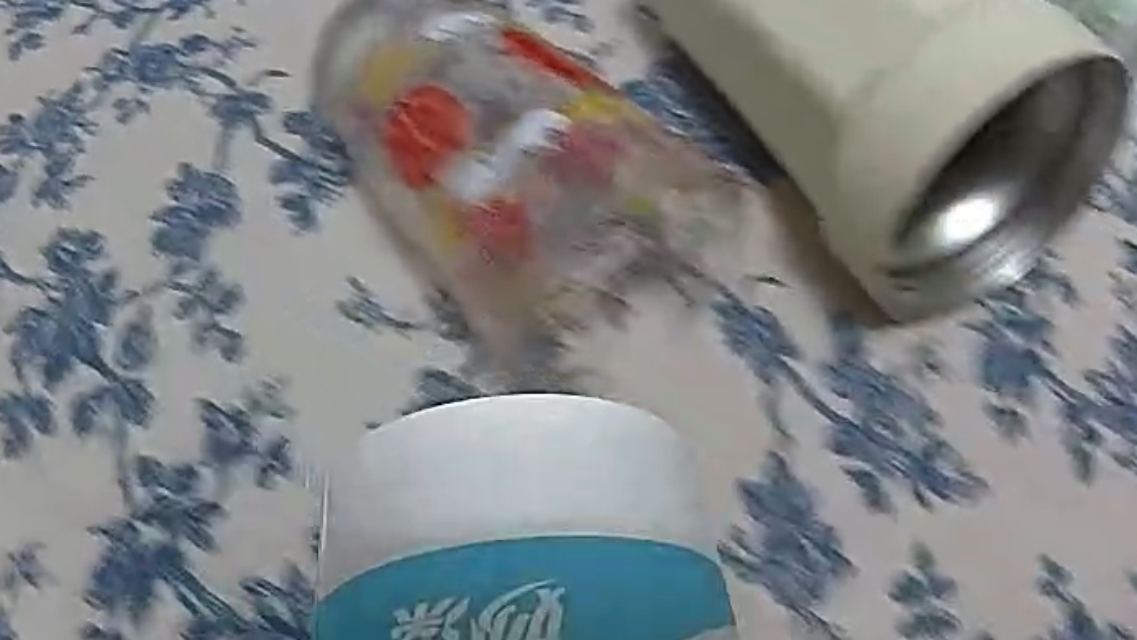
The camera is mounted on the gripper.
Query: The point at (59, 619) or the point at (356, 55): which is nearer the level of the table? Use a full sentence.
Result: Of the point at (59, 619) and the point at (356, 55), the point at (59, 619) is lower.
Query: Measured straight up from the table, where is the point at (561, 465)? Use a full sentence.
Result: The point at (561, 465) is 105 mm above the table.
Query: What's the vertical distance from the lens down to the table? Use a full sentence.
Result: The lens's height over the table is 205 mm.
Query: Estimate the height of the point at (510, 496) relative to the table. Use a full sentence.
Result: The point at (510, 496) is 105 mm above the table.
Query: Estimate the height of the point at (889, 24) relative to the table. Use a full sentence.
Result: The point at (889, 24) is 74 mm above the table.
